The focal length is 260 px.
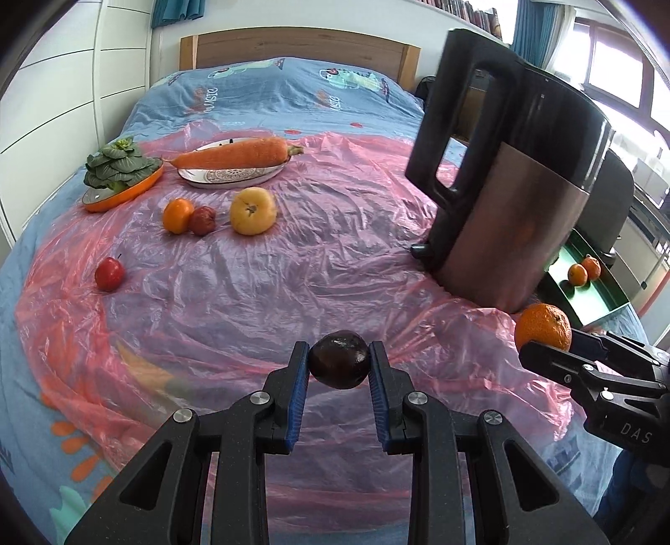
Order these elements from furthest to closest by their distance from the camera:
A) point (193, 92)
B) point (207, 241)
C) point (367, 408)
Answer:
1. point (193, 92)
2. point (207, 241)
3. point (367, 408)

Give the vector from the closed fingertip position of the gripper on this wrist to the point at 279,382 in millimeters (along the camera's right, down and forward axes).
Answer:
(-20, 2, -42)

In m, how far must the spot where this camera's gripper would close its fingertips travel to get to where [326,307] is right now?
0.07

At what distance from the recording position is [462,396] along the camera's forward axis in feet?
0.52

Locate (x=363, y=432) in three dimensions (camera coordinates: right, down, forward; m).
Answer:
(0.017, 0.091, 0.139)

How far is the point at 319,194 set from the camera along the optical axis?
31.0 cm

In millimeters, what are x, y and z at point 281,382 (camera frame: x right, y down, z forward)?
(-20, 37, 89)

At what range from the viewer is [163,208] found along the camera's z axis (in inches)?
10.62

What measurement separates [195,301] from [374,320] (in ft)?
0.48

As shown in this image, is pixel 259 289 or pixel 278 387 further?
pixel 259 289

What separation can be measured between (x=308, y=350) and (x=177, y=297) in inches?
5.47

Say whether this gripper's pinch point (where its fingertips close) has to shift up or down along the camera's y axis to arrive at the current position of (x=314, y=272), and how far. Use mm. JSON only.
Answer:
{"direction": "up", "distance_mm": 45}

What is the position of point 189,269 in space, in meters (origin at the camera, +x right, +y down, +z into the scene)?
(-0.134, -0.012, 0.208)

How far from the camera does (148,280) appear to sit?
19.2cm

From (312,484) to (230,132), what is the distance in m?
0.59

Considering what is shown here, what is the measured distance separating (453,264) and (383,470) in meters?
0.19

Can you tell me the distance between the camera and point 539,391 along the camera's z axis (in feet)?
0.51

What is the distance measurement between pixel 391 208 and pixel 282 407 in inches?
10.78

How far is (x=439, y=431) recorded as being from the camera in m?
0.06

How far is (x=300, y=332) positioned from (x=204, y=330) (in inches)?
2.88

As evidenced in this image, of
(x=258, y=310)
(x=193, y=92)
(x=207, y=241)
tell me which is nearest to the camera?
(x=258, y=310)

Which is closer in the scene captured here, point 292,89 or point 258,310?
point 258,310

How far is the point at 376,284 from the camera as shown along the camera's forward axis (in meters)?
0.23

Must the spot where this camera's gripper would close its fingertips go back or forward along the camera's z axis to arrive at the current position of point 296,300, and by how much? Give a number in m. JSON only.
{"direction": "forward", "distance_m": 0.072}

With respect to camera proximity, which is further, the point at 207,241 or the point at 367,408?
the point at 207,241

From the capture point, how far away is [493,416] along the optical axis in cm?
6.4

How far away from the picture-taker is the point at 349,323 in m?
0.19
